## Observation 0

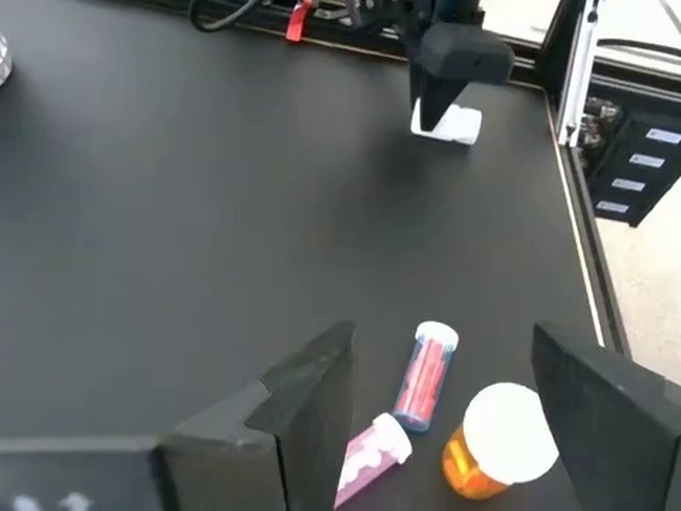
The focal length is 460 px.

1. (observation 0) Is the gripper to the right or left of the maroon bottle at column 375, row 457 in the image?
right
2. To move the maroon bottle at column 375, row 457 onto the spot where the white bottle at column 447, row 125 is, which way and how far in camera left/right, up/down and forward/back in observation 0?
5.5 centimeters to the right, 22.7 centimeters up and 18.6 centimeters forward
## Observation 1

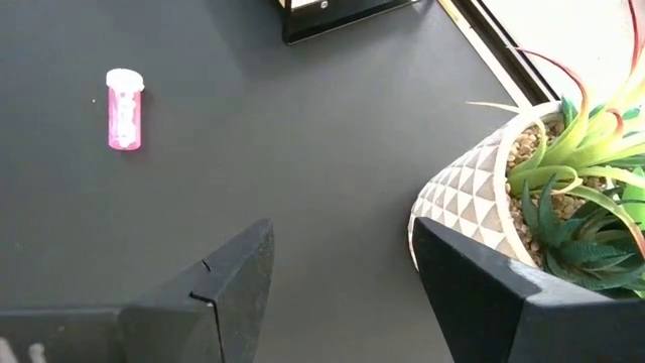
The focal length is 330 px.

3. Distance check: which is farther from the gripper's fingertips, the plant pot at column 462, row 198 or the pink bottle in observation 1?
the pink bottle
